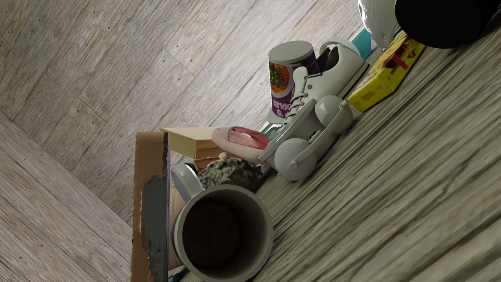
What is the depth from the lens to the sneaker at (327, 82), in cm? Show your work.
Opposite edges: (353, 44), (290, 113)
Real span parallel to the image plane: about 15.5 cm
Span in the image = sqrt((353 - 290)^2 + (113 - 44)^2) = 93 px
Focal length: about 360 px
Depth = focal length * real span / span in the image = 360 * 15.5 / 93 = 60.0 cm
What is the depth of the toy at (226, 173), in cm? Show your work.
Opposite edges: (199, 171), (261, 176)
Real span parallel to the image plane: about 12.4 cm
Span in the image = sqrt((261 - 199)^2 + (176 - 171)^2) = 62 px
Depth = focal length * real span / span in the image = 360 * 12.4 / 62 = 72.0 cm
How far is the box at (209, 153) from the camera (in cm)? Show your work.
Opposite edges: (161, 129), (255, 188)
Real span parallel to the image plane: about 27.9 cm
Span in the image = sqrt((255 - 161)^2 + (188 - 129)^2) = 111 px
Depth = focal length * real span / span in the image = 360 * 27.9 / 111 = 90.5 cm
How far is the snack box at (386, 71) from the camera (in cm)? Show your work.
Opposite edges: (414, 40), (358, 110)
Real span parallel to the image plane: about 10.9 cm
Span in the image = sqrt((414 - 358)^2 + (110 - 40)^2) = 90 px
Depth = focal length * real span / span in the image = 360 * 10.9 / 90 = 43.6 cm
